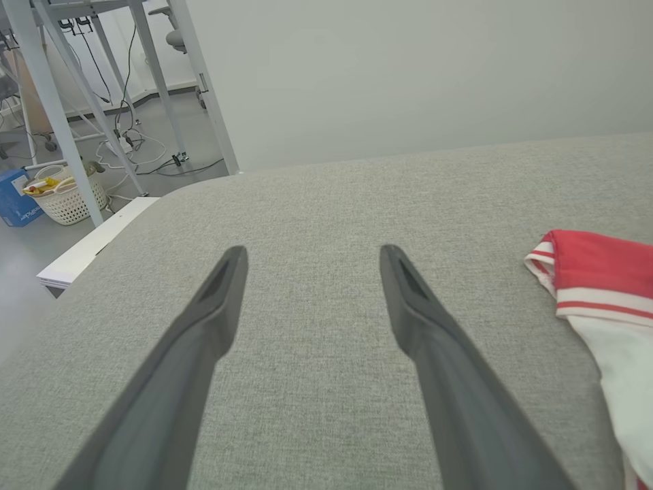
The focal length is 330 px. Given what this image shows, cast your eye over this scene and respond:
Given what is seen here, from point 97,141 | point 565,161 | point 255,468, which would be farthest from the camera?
point 97,141

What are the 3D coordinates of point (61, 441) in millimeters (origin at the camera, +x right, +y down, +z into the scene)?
(-165, 123, 192)

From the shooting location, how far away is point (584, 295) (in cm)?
19.8

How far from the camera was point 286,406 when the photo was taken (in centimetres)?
19.2

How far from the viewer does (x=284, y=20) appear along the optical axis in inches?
21.21

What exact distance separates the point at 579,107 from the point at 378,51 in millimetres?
353

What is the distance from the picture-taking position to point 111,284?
12.23 inches

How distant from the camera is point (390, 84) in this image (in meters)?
0.59

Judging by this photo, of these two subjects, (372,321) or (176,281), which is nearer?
(372,321)

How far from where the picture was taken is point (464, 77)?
0.56 meters

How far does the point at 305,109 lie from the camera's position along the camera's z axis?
0.63 meters

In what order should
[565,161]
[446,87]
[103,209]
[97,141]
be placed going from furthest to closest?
[97,141] > [103,209] > [446,87] > [565,161]

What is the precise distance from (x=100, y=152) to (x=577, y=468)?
240.8cm

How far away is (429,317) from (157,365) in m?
0.06

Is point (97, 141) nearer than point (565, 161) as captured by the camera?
No

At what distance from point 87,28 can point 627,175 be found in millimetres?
2855

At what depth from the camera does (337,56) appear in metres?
0.57

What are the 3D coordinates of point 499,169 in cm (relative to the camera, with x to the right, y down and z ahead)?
(17.6, -7.7, 34.7)

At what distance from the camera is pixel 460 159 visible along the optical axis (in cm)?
38.5

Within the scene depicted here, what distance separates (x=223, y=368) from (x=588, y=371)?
0.21m

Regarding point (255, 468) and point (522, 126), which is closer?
point (255, 468)

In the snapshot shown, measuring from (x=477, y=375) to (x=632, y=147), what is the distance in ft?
1.40

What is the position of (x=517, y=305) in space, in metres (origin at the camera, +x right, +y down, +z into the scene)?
(0.119, 0.038, 0.216)
